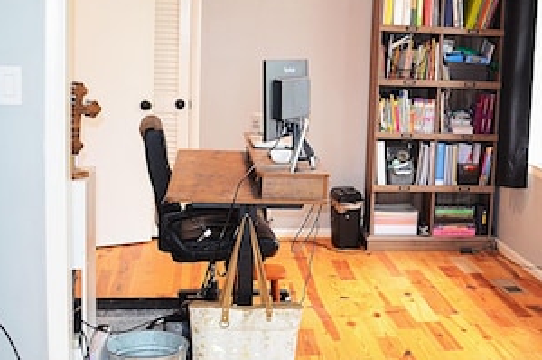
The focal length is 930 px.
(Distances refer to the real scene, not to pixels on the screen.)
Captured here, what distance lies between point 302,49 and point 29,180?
3.38 m

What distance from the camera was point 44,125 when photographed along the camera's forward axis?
2.99 m

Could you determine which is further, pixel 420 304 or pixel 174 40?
pixel 174 40

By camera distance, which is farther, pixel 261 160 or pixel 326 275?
pixel 326 275

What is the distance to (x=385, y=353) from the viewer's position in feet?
13.6

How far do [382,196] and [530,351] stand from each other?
7.64ft

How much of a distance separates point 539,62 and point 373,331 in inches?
85.7

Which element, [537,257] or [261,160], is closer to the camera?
[261,160]

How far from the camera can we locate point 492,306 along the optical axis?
191 inches

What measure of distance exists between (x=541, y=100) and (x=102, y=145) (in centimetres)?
273

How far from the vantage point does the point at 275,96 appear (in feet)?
13.0

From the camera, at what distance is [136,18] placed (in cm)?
580

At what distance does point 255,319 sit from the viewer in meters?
3.44

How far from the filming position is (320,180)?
3443 millimetres

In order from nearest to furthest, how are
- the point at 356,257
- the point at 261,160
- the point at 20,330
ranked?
the point at 20,330 < the point at 261,160 < the point at 356,257

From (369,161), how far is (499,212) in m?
0.94

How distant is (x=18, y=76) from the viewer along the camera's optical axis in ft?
9.72

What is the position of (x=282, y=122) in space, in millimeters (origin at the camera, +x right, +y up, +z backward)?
(51, 247, -3971)

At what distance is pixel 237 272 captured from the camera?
141 inches

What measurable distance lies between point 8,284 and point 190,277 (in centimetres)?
231

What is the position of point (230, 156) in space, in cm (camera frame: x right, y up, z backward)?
(-20, 12, -459)

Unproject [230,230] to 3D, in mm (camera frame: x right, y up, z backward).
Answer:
(-168, -212, -3989)

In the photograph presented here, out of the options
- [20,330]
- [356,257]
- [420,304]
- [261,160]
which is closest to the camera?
[20,330]
